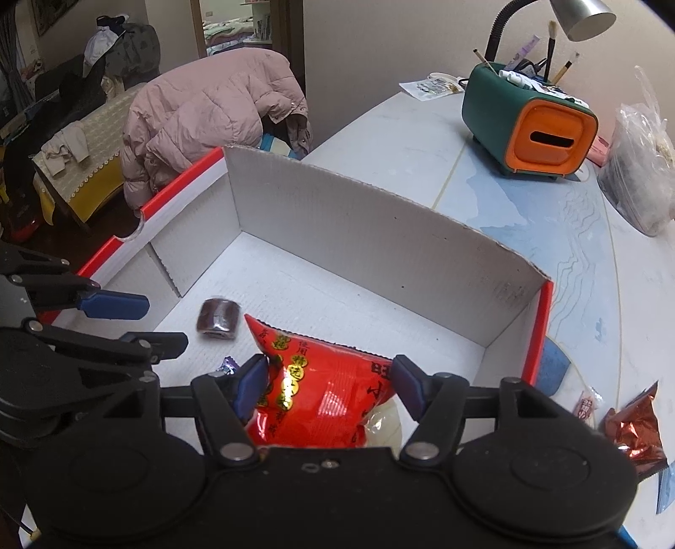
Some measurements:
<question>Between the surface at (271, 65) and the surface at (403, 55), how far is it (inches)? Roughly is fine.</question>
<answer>15</answer>
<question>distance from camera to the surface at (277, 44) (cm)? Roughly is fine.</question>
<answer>194</answer>
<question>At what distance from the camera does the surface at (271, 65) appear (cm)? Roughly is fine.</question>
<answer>71</answer>
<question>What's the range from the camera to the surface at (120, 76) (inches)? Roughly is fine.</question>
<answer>41</answer>
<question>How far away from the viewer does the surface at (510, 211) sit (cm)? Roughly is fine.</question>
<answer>35</answer>
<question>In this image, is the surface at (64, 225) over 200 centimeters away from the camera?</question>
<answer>no</answer>
